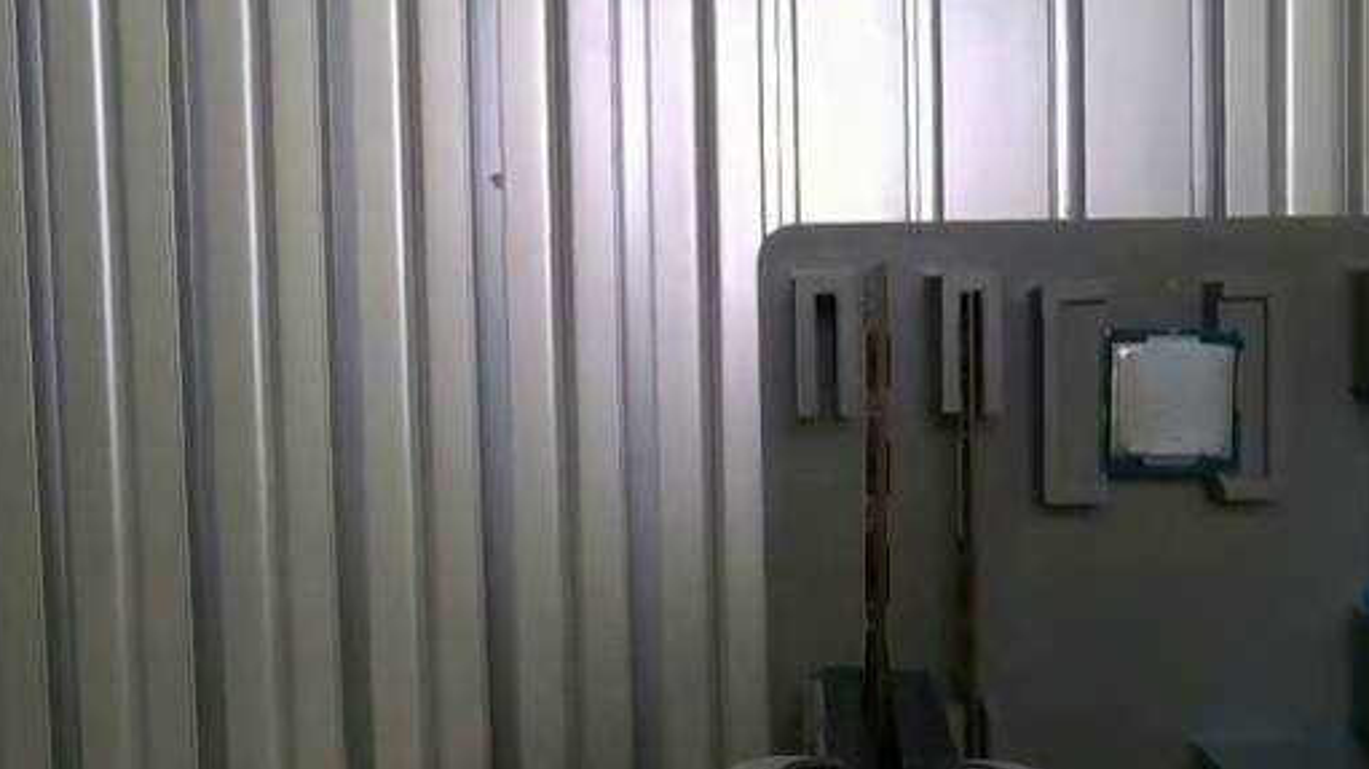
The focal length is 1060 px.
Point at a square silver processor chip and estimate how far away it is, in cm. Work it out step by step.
Position in the image: (1174, 381)
Edge pixels: (1173, 333), (1173, 467)
Apparent size = 467 - 333 = 134 px
Real size ~ 3.4 cm
Distance from the camera = focal length * real size / apparent size = 1060 * 3.4 / 134 = 26.9 cm
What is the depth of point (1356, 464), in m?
0.28
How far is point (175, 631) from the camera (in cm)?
28.4
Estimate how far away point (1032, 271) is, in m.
0.28
